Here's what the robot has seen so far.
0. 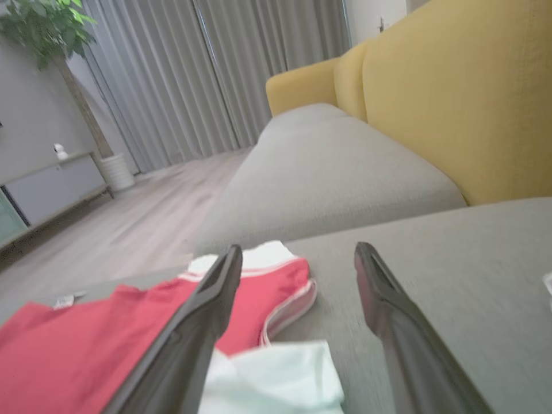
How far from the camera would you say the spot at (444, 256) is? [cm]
27.1

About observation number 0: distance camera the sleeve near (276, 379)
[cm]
17.4

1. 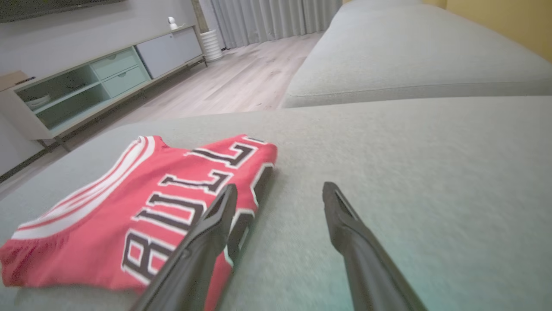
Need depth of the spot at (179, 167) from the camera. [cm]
19.0

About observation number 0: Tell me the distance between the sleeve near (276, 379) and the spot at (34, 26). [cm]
350.7

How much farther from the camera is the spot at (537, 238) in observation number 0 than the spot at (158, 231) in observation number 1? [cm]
11.9

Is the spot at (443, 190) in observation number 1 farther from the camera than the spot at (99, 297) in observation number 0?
no

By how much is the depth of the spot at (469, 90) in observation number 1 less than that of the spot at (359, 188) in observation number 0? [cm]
17.6

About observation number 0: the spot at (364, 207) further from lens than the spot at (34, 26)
no

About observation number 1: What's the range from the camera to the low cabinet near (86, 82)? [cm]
169.2

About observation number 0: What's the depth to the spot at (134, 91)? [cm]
358.1

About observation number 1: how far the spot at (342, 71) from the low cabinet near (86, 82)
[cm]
215.1

